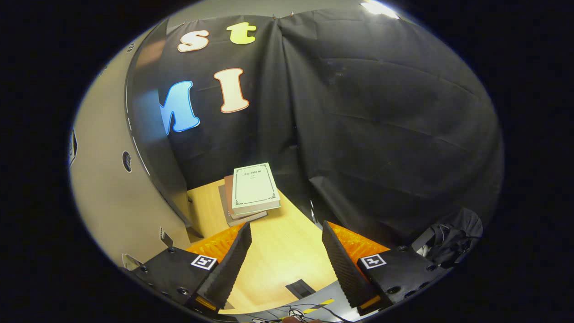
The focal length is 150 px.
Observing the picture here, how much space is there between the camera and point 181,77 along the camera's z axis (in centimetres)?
43.9

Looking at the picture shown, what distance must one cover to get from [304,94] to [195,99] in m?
0.543

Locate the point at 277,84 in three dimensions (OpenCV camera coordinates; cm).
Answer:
(-5.3, -48.2, 69.3)

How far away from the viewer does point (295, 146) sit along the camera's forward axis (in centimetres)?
81.6

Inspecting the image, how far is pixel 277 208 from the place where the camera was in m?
0.574

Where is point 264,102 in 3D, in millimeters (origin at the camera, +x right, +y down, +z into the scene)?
(-121, -365, 724)

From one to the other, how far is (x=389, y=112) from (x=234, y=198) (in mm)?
749

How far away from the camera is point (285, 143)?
812 millimetres

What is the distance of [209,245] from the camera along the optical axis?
3.25 inches

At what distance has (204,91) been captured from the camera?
549mm

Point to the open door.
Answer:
(111, 188)

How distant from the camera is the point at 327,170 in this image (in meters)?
0.767

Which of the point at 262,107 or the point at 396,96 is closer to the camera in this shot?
the point at 396,96

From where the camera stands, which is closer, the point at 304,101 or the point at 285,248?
the point at 285,248

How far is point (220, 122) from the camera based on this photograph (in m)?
0.648

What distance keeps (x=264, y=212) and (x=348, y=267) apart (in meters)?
0.517

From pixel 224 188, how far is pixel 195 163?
214 mm

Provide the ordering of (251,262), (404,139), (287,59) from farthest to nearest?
(287,59) → (404,139) → (251,262)
